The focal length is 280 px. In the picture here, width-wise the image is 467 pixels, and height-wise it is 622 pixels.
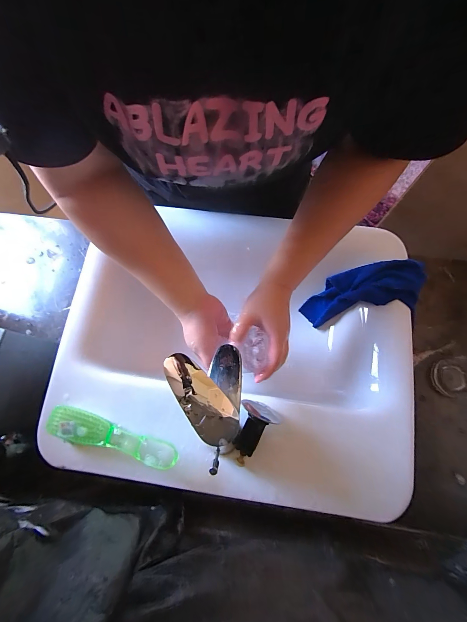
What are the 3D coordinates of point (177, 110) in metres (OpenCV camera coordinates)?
(-0.042, -0.148, 0.208)

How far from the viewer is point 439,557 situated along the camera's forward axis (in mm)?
372

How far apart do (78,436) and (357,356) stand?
445 mm

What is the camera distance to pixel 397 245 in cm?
46.3

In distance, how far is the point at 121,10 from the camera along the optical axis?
0.318m

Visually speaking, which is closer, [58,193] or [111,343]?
[58,193]

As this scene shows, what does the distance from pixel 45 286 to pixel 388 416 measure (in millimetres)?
688

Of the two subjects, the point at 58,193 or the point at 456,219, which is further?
the point at 456,219

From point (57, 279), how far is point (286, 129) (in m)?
0.561

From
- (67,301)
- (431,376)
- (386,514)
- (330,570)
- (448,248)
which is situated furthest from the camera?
(448,248)

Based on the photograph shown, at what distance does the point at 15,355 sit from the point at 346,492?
0.544m

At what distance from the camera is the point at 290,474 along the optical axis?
39.3 cm

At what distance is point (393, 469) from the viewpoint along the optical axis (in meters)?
0.385

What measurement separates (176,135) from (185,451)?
14.87 inches

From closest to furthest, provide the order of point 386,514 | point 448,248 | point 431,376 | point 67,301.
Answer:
point 386,514 → point 431,376 → point 67,301 → point 448,248

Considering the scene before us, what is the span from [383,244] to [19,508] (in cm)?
61.2

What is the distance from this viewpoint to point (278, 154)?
10.21 inches

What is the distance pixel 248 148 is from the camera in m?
0.243

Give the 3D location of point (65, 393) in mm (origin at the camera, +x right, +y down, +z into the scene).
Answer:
(-250, 123, 420)

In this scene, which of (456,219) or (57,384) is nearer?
(57,384)

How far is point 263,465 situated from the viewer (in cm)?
39.0

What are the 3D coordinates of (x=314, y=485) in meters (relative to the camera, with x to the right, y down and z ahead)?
(0.112, 0.241, 0.389)

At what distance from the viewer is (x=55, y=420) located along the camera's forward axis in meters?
0.393
